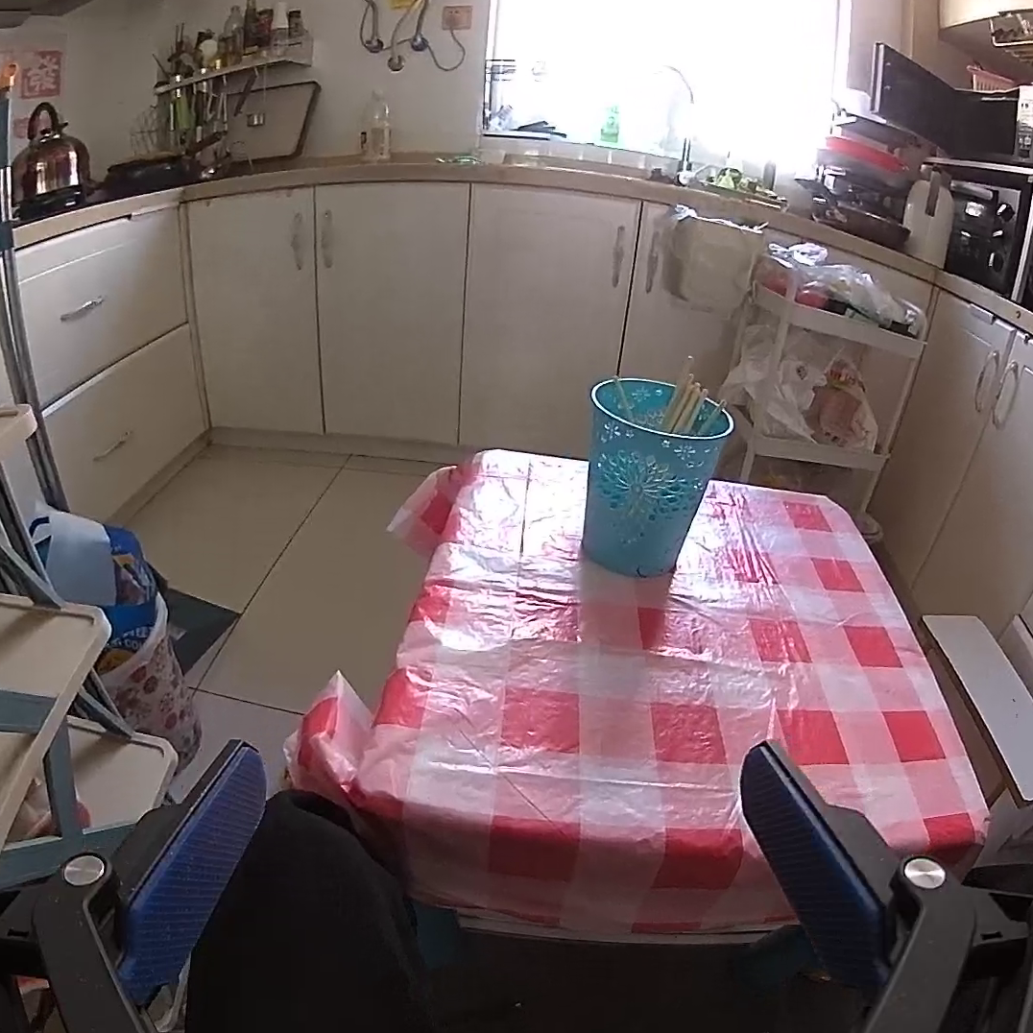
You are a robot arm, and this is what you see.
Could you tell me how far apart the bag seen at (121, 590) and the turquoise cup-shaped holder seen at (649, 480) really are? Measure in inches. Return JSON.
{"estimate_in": 26.3}
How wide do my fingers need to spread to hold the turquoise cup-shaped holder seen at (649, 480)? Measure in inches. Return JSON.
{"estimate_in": 4.3}
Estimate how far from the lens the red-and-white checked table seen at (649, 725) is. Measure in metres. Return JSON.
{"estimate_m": 0.424}
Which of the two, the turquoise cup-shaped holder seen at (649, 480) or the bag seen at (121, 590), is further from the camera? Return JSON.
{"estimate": "bag"}
